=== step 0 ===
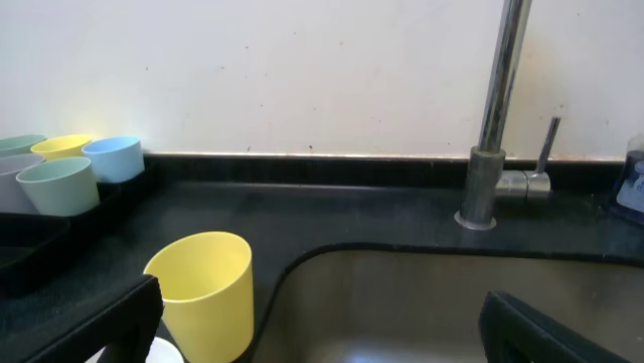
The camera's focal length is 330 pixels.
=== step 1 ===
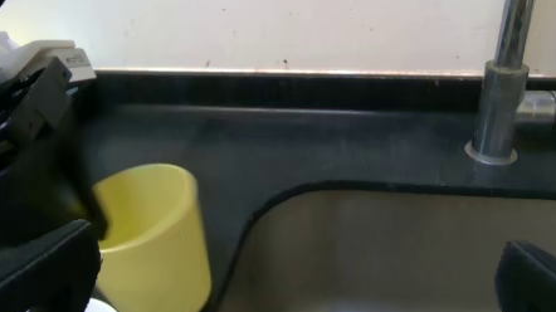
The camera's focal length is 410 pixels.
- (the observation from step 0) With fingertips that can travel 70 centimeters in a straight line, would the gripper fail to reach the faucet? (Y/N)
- N
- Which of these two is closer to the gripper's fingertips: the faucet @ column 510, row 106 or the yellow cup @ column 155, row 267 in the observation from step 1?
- the yellow cup
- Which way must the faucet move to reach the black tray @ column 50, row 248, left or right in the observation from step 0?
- left
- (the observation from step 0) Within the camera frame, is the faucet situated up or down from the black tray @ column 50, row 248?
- up
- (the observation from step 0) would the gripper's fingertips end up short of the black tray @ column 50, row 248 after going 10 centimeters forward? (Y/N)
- Y
